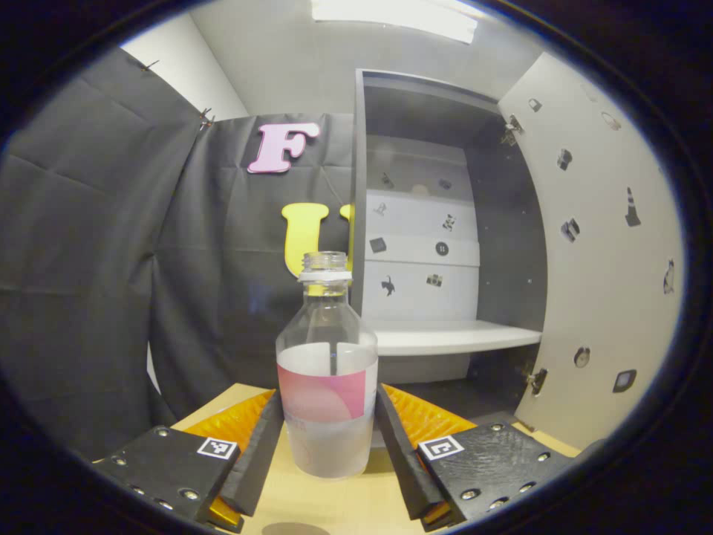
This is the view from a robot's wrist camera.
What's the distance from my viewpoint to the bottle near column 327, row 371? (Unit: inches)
About 4.3 inches

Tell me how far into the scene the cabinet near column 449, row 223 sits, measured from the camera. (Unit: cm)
About 65.6 centimeters

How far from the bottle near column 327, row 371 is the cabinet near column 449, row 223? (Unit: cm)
About 65.4 centimeters

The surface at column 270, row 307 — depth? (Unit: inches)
About 29.9 inches

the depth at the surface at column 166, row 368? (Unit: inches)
About 25.6 inches

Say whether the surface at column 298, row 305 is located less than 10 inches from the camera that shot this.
Nope

